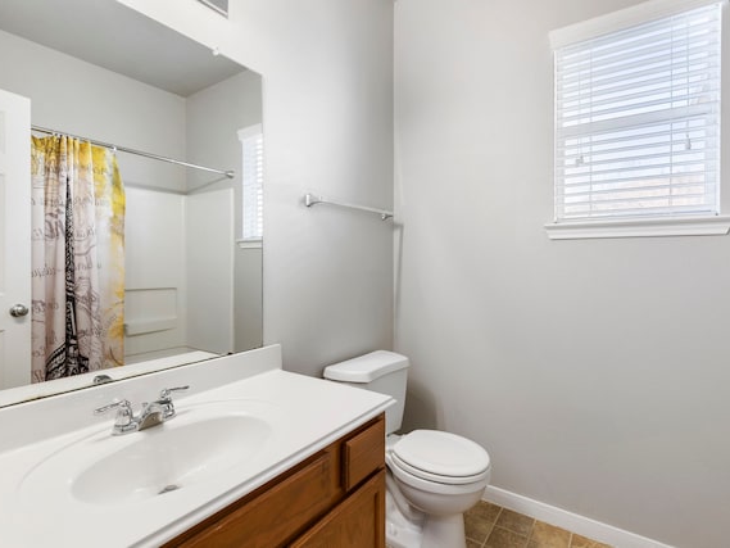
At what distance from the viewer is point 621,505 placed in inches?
61.9

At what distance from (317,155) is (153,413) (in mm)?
1183

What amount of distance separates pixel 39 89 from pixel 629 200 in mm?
2000

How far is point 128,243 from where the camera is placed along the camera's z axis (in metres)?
1.06

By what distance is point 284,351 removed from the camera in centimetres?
152

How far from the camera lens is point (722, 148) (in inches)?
53.8

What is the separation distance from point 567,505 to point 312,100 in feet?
7.13

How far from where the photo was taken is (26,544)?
0.54 meters

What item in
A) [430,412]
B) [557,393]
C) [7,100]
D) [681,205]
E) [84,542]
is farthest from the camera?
[430,412]

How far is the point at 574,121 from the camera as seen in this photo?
65.6 inches

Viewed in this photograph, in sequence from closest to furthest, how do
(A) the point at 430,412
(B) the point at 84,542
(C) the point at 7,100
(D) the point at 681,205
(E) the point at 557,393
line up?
(B) the point at 84,542 < (C) the point at 7,100 < (D) the point at 681,205 < (E) the point at 557,393 < (A) the point at 430,412

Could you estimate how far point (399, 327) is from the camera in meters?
2.19

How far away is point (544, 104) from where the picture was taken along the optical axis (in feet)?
5.59

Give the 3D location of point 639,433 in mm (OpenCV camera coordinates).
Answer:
(1153, 668, 1534)

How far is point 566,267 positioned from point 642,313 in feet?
1.12

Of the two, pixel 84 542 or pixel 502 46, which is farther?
pixel 502 46

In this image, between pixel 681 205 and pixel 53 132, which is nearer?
pixel 53 132

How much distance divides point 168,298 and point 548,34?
194cm

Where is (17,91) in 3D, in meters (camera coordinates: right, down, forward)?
(-0.79, -0.42, 0.86)

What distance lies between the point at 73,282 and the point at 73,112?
0.43 metres

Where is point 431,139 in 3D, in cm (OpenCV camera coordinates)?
(37, -74, 204)

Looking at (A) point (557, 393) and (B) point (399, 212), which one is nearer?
(A) point (557, 393)

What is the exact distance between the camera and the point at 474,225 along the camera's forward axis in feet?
6.26
